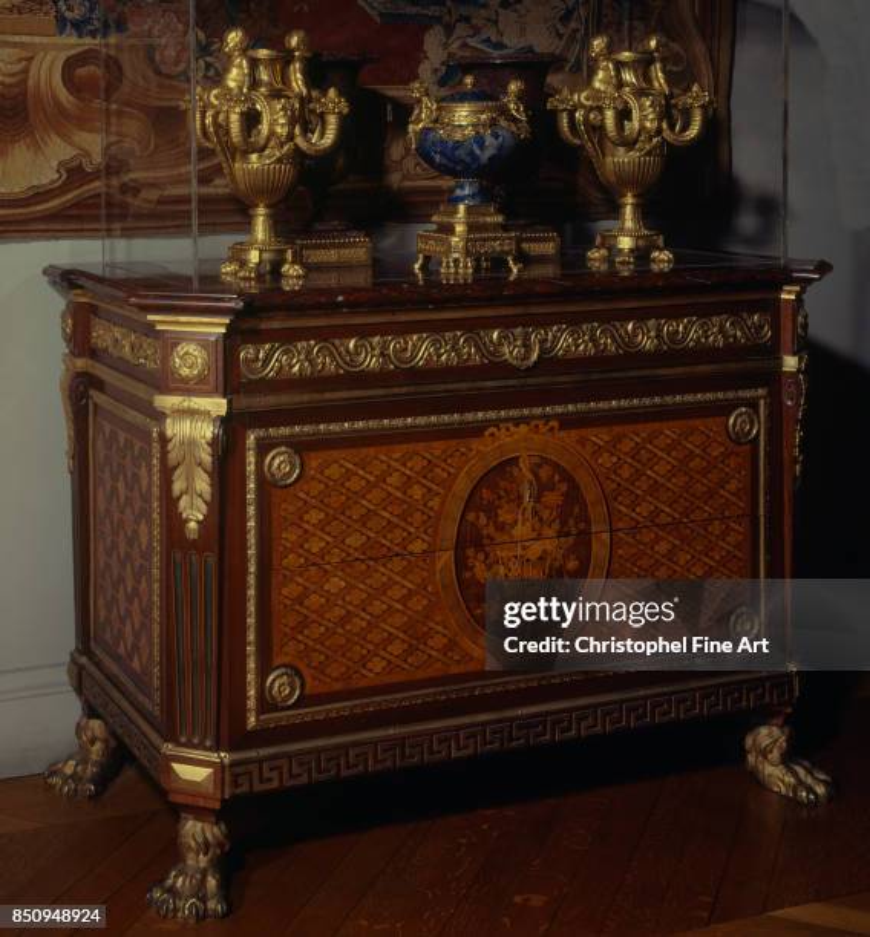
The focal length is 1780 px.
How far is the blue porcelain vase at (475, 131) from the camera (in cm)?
371.9
